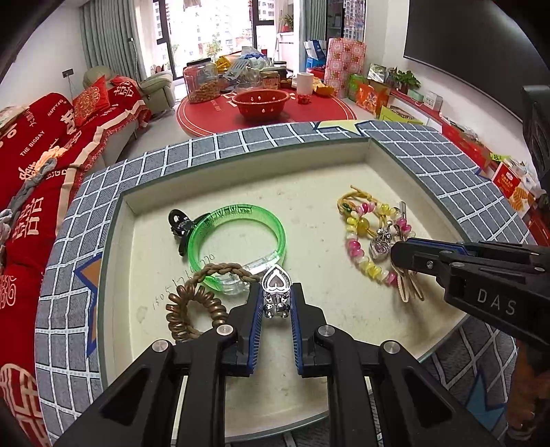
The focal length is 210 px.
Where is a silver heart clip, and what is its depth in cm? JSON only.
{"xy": [276, 292], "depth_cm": 11.9}
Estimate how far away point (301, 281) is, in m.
0.149
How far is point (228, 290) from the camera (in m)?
0.136
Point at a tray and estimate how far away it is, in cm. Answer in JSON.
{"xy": [241, 172], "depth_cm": 20.5}
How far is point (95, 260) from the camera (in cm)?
16.3
